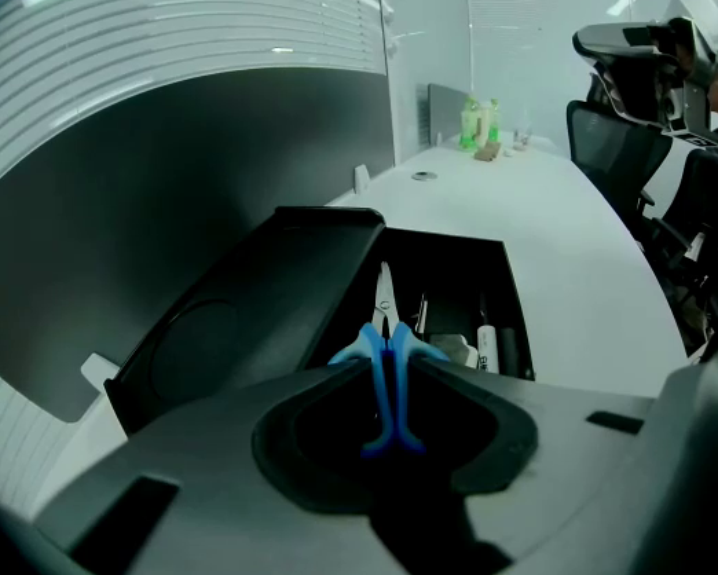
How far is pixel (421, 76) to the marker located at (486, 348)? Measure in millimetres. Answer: 859 mm
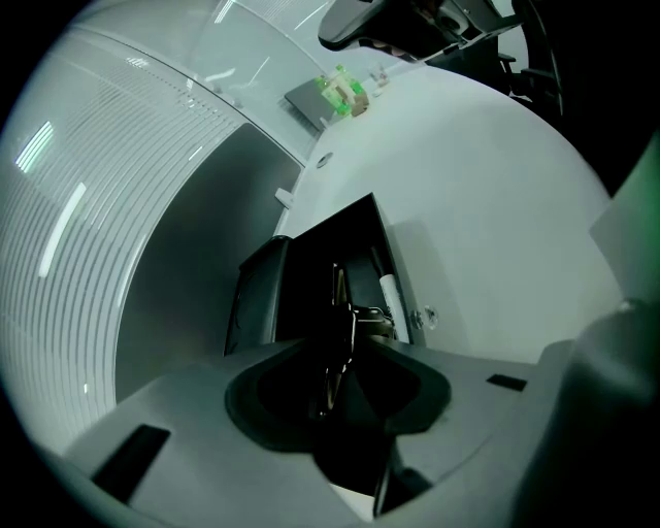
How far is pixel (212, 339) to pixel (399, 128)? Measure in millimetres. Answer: 586 mm
